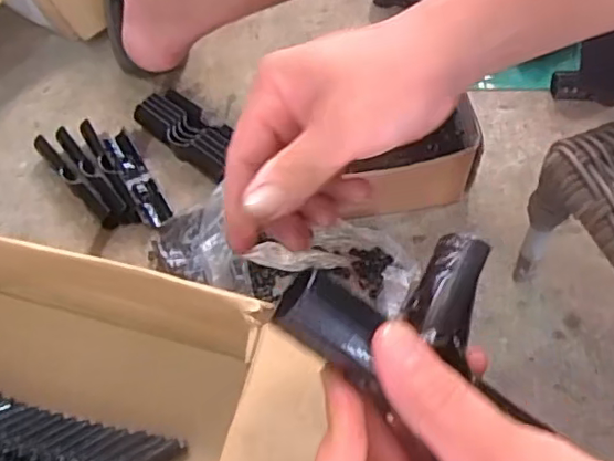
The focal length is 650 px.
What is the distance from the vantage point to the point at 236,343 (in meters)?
0.598

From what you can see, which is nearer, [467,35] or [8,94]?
[467,35]

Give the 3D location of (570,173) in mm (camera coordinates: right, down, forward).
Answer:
(189, -41, 456)

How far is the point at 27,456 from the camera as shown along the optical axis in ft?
1.870

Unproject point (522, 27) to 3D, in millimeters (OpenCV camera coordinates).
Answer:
(107, -101, 315)

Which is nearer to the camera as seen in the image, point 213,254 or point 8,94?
point 213,254

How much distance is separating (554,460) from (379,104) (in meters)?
0.169

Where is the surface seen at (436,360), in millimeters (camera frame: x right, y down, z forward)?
(49, 49, 243)

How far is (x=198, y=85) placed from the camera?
77.9 centimetres

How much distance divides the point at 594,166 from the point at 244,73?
44.9cm

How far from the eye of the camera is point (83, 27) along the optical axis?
803 mm

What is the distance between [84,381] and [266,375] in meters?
0.222

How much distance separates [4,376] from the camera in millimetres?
628

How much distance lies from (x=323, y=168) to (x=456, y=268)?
7.9 cm

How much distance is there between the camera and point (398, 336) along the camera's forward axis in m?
0.247

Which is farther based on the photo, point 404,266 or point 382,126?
point 404,266

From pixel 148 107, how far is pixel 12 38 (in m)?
0.243

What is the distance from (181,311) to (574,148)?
35.0 centimetres

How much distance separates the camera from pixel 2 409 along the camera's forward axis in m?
0.605

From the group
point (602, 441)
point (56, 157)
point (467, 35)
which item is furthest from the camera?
point (56, 157)

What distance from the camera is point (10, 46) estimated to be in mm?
836

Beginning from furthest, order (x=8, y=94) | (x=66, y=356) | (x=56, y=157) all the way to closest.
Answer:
(x=8, y=94) > (x=56, y=157) > (x=66, y=356)

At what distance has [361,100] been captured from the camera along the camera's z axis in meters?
0.301
